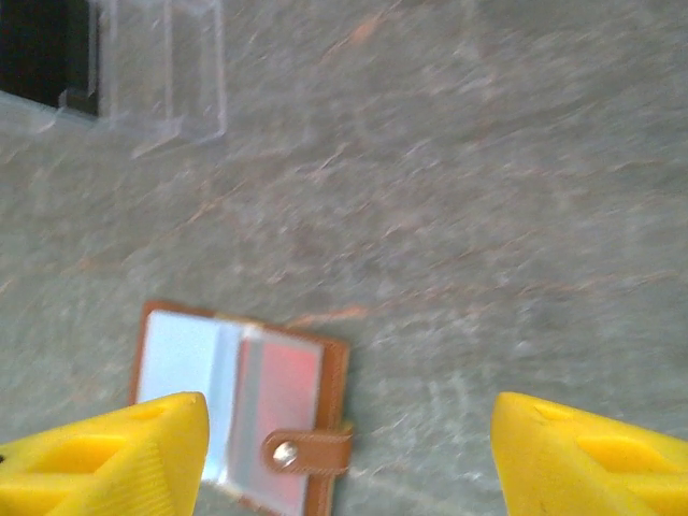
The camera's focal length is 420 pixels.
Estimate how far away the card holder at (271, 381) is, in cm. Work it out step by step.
True size ≈ 10.3 cm
Opposite edges: (223, 490), (259, 321)
Size in pixels = sqrt((259 - 223)^2 + (490 - 321)^2) = 173 px
Distance from the camera = focal length * true size / size in pixels = 420 * 10.3 / 173 = 25.0 cm
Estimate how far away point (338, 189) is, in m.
0.247
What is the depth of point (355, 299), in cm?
23.6
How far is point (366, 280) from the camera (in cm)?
23.4
